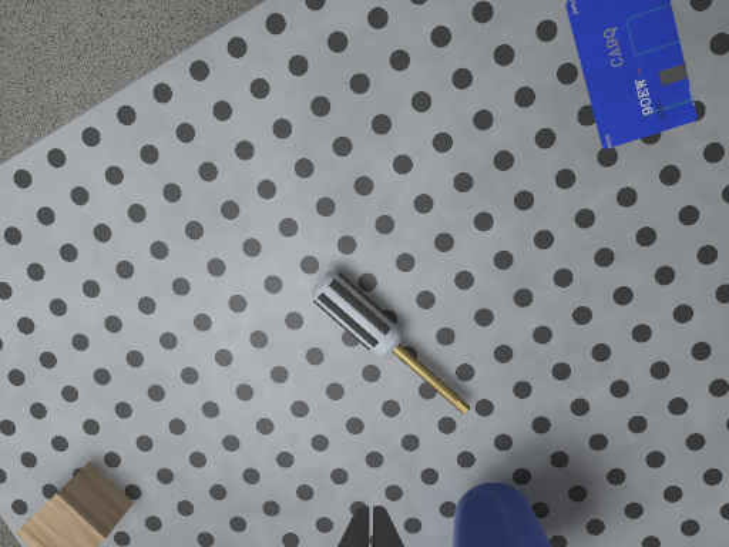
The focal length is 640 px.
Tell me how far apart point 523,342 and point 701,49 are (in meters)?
0.19

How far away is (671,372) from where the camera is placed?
39.6 centimetres

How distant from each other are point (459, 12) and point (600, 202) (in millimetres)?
137

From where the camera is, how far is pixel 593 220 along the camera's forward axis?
1.253ft

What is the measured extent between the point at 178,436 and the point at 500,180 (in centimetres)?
26.7

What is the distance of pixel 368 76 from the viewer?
0.38 metres

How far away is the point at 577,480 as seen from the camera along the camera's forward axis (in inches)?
16.33

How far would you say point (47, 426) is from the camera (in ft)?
1.43

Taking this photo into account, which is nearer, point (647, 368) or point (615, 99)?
point (615, 99)

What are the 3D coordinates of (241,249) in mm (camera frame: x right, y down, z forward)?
(-77, -15, 402)

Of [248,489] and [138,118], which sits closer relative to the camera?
[138,118]

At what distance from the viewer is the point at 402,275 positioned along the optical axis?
15.64 inches

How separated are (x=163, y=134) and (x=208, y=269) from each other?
0.09 m

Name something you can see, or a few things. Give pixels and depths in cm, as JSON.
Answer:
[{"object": "card", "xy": [631, 67], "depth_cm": 36.3}, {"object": "cube", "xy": [77, 513], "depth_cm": 40.0}, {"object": "screwdriver", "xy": [373, 328], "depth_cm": 38.2}]

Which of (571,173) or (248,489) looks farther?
(248,489)

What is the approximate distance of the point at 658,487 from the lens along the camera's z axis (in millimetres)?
411

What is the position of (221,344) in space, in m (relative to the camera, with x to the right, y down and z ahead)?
(-0.092, 0.045, 0.415)

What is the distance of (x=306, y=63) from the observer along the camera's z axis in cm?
37.7
